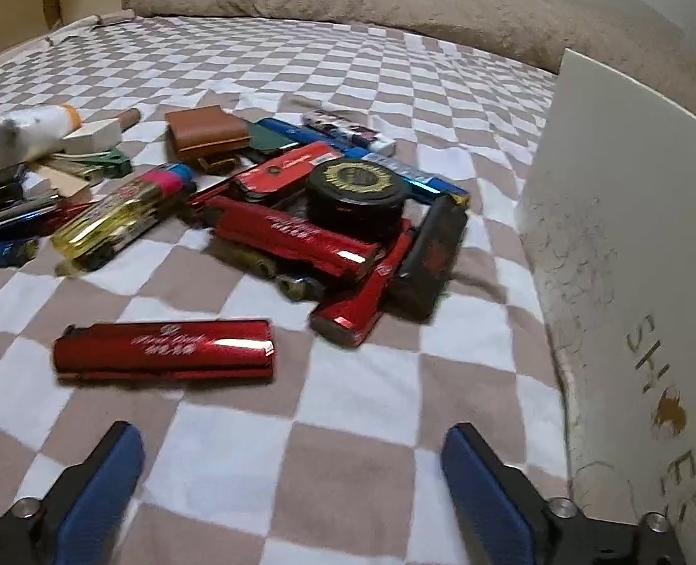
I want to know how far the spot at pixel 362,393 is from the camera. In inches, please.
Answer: Along the camera's viewing axis, the spot at pixel 362,393 is 4.9 inches out.
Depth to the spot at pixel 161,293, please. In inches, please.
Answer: The spot at pixel 161,293 has a depth from the camera of 5.8 inches.
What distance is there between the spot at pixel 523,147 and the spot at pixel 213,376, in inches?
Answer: The vector from the spot at pixel 523,147 to the spot at pixel 213,376 has a length of 13.3 inches.
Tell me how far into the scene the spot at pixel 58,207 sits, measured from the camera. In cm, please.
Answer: From the lens, the spot at pixel 58,207 is about 17.2 centimetres away.
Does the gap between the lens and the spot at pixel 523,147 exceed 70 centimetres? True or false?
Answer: false
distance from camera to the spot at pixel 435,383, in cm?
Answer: From the viewpoint of this photo, the spot at pixel 435,383 is 13.1 centimetres away.
